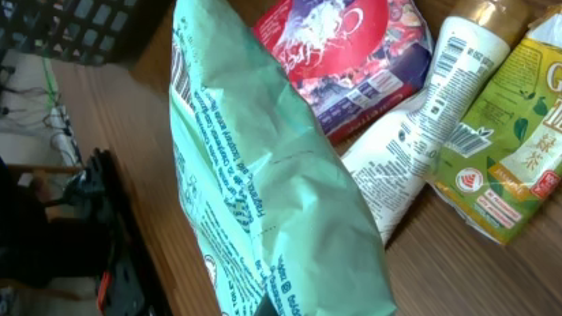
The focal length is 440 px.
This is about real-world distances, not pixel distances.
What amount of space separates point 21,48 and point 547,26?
0.542m

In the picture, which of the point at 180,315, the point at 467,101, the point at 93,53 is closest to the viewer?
the point at 467,101

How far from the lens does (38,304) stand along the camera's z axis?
274.5 centimetres

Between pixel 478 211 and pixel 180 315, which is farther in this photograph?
pixel 180 315

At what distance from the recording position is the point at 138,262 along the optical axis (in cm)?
50.4

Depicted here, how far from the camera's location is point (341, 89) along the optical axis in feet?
1.021

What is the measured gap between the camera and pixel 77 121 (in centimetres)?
72.5

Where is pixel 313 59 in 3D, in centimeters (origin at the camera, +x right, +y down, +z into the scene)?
(2.4, -7.4, 32.6)

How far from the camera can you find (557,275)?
24.7 cm

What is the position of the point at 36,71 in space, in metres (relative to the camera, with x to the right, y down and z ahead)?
(-1.636, -0.586, 3.089)

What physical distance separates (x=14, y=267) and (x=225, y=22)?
0.434 meters

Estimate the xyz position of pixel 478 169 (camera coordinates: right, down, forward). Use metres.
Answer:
(0.110, 0.007, 0.239)

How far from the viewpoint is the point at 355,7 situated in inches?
12.16

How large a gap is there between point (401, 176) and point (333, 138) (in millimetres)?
75

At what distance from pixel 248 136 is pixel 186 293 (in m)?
0.416

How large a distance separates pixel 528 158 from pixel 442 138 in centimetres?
5.5

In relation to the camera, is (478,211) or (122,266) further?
(122,266)

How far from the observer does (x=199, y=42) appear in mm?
97

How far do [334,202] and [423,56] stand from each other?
23.7 cm

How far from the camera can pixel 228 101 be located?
0.296 feet

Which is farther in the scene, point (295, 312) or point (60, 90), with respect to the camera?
point (60, 90)

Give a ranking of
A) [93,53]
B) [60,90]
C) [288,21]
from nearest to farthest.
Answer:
[288,21] → [93,53] → [60,90]

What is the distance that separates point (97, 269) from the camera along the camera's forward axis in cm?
51.9
